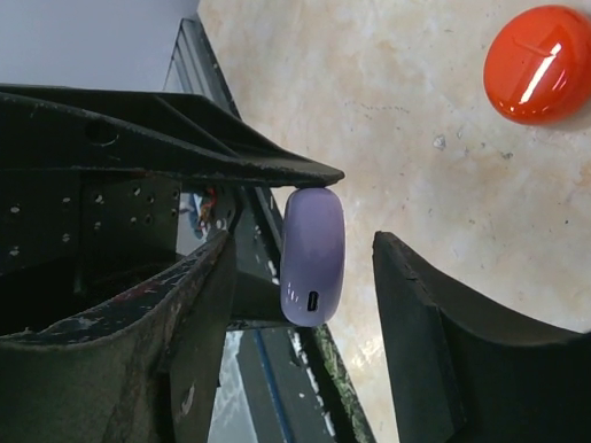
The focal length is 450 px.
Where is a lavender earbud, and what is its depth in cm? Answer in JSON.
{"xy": [313, 236], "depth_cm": 14.0}
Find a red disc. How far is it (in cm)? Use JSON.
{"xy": [545, 59], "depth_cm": 17.7}
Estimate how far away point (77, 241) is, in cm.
16.4
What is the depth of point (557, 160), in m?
0.19
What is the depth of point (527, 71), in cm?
18.3
